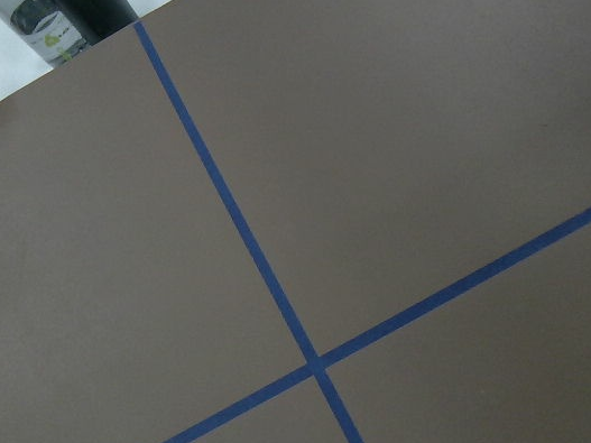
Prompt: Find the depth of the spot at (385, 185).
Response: The depth is 42.6 centimeters.

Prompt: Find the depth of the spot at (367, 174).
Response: The depth is 43.1 centimeters.

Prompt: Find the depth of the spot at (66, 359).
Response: The depth is 42.9 centimeters.

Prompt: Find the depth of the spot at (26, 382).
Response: The depth is 42.9 centimeters.

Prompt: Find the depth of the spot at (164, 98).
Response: The depth is 48.8 centimeters.

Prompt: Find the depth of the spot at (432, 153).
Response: The depth is 42.7 centimeters.

